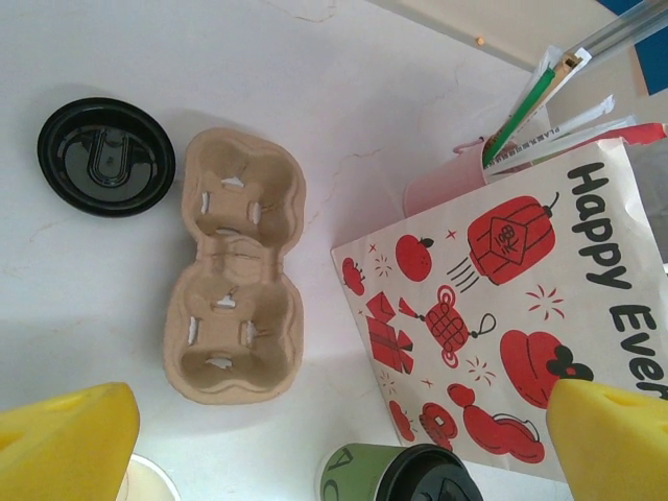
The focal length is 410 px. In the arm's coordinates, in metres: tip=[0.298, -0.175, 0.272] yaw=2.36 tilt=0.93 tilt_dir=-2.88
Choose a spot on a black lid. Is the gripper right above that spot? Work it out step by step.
Black lid: pixel (105, 156)
Spot straight below the gripper: (147, 391)
Offset right in the picture ≈ -0.055 m
Offset up in the picture ≈ 0.171 m
Picture right, in the arm's axes = (cos(yaw), sin(yaw)) = (cos(2.36), sin(2.36)) = (-0.710, 0.704)
Picture up, in the arm's axes = (-sin(yaw), cos(yaw)) = (-0.704, -0.710)
Move = offset right × picture right + offset up × picture up = -0.055 × (-0.710, 0.704) + 0.171 × (-0.704, -0.710) = (-0.081, -0.160) m
Goal = tip + move = (0.298, -0.175) + (-0.081, -0.160) = (0.217, -0.335) m
Length of the move = √((-0.081)² + (-0.160)²) = 0.179 m
Lined up (within 0.02 m)? 0.179 ≥ 0.02, so no
